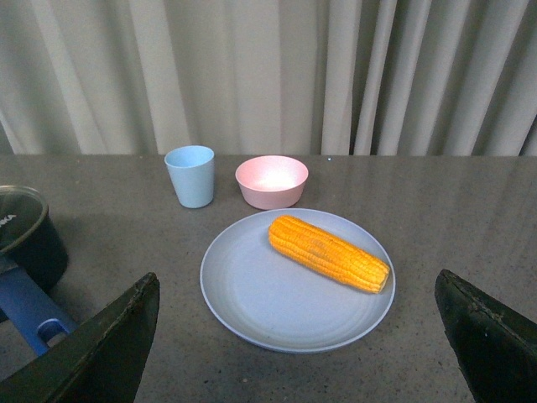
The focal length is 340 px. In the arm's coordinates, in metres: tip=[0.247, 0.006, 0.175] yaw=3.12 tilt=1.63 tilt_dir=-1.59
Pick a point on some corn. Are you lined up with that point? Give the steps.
Corn: at (329, 253)
Going straight down, the gripper lands: below the picture
Gap right in the picture ≈ 0.056 m
Gap up in the picture ≈ 0.243 m
Picture right, in the arm's axes = (cos(yaw), sin(yaw)) = (cos(3.12), sin(3.12)) = (-1.000, 0.022)
Picture up, in the arm's axes = (-sin(yaw), cos(yaw)) = (-0.022, -1.000)
Move = gap right · picture right + gap up · picture up = 0.056 · (-1.000, 0.022) + 0.243 · (-0.022, -1.000) = (-0.061, -0.242) m
Goal = tip + move = (0.247, 0.006) + (-0.061, -0.242) = (0.186, -0.236) m
Length of the move = √((-0.061)² + (-0.242)²) = 0.250 m
Lined up (within 0.02 m)? 0.250 ≥ 0.02, so no
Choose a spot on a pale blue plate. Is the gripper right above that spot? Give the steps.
Pale blue plate: at (252, 297)
Going straight down, the gripper lands: below the picture
Gap right in the picture ≈ -0.034 m
Gap up in the picture ≈ 0.217 m
Picture right, in the arm's axes = (cos(yaw), sin(yaw)) = (cos(3.12), sin(3.12)) = (-1.000, 0.022)
Picture up, in the arm's axes = (-sin(yaw), cos(yaw)) = (-0.022, -1.000)
Move = gap right · picture right + gap up · picture up = -0.034 · (-1.000, 0.022) + 0.217 · (-0.022, -1.000) = (0.029, -0.218) m
Goal = tip + move = (0.247, 0.006) + (0.029, -0.218) = (0.276, -0.212) m
Length of the move = √(0.029² + (-0.218)²) = 0.220 m
Lined up (within 0.02 m)? 0.220 ≥ 0.02, so no
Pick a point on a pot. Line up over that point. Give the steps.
Pot: at (27, 239)
Going straight down, the gripper lands: below the picture
Gap right in the picture ≈ -0.280 m
Gap up in the picture ≈ 0.228 m
Picture right, in the arm's axes = (cos(yaw), sin(yaw)) = (cos(3.12), sin(3.12)) = (-1.000, 0.022)
Picture up, in the arm's axes = (-sin(yaw), cos(yaw)) = (-0.022, -1.000)
Move = gap right · picture right + gap up · picture up = -0.280 · (-1.000, 0.022) + 0.228 · (-0.022, -1.000) = (0.275, -0.234) m
Goal = tip + move = (0.247, 0.006) + (0.275, -0.234) = (0.522, -0.228) m
Length of the move = √(0.275² + (-0.234)²) = 0.361 m
Lined up before the move (within 0.02 m)? 0.361 ≥ 0.02, so no
